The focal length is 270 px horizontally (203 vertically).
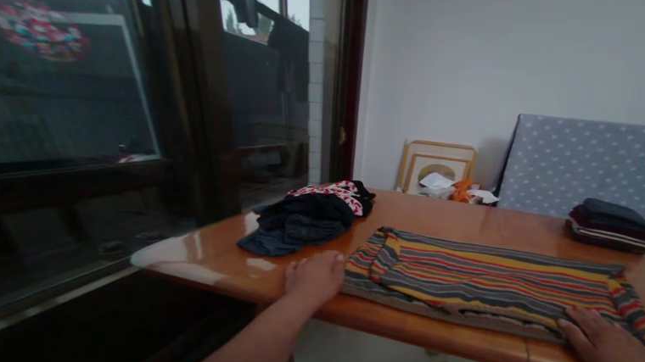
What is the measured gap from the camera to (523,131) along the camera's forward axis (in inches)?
47.51

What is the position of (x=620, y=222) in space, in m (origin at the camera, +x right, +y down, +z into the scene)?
(0.790, 0.145, 0.529)

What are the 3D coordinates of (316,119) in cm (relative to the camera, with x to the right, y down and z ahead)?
(-2.2, -49.6, 179.1)

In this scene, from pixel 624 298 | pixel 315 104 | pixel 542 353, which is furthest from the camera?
pixel 315 104

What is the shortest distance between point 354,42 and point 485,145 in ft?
3.348

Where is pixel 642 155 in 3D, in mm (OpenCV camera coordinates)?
(1579, -193, 981)

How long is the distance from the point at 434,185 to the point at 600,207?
0.985 m

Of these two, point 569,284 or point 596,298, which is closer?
point 596,298

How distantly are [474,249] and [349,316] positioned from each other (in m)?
0.369

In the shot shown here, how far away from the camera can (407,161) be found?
1.808m

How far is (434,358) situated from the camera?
0.811 metres

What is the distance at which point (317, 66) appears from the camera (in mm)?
1653

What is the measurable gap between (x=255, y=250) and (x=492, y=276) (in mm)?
496

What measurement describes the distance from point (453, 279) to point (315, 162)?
1535 millimetres

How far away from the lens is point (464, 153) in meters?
1.589

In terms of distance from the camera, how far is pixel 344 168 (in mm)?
1831

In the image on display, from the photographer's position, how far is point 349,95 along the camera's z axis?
160.9cm

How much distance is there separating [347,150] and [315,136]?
24.7 centimetres

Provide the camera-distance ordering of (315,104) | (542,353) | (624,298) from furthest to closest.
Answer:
(315,104) → (624,298) → (542,353)

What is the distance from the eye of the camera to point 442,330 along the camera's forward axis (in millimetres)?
351

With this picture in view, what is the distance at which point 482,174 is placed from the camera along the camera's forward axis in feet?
4.833

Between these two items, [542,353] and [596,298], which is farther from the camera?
[596,298]
